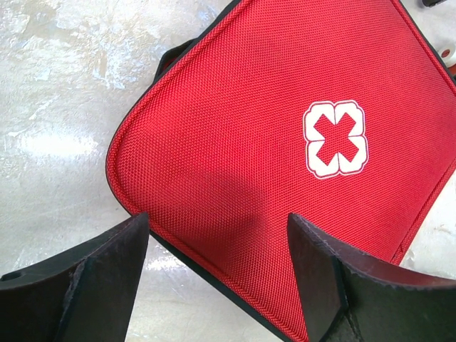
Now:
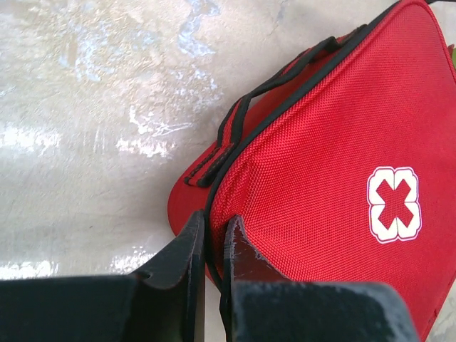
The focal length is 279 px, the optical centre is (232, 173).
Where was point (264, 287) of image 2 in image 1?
on the gripper
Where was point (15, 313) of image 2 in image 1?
on the gripper
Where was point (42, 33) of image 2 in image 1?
[80, 52]
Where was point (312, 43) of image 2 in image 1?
hidden
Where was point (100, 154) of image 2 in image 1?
hidden
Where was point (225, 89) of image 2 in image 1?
hidden
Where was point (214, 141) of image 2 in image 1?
hidden
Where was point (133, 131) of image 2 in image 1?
hidden
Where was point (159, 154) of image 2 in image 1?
hidden
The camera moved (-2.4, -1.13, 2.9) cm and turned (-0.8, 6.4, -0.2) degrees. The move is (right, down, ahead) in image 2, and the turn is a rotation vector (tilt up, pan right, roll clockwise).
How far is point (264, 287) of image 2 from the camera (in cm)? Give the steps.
In image 1: it moves with the camera, so can't triangulate
Depth by eye ~ 3.5 cm
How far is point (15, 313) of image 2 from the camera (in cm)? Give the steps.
In image 1: it moves with the camera, so can't triangulate
Depth by eye ~ 3.1 cm
